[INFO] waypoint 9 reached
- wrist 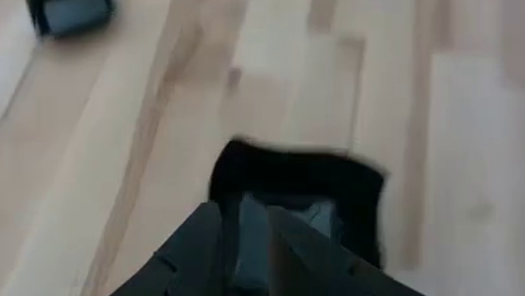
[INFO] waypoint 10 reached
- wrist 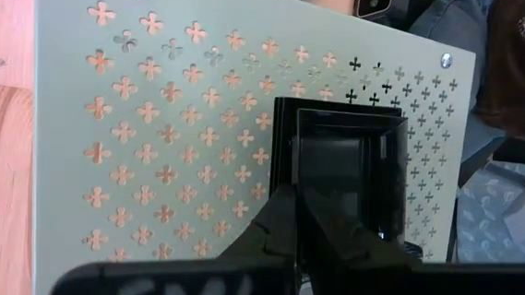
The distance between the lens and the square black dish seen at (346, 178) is 13.0 cm.
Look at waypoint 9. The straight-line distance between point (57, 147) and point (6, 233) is 6.1 cm.
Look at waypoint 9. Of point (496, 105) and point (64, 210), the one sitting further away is point (496, 105).
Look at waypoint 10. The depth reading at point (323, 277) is 7.6 cm.
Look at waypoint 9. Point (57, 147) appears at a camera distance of 26.1 cm.
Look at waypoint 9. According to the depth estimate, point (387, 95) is 29.0 cm from the camera.
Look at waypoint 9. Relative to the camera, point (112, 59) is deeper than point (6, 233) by 5.9 cm.
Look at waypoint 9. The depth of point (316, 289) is 7.1 cm.
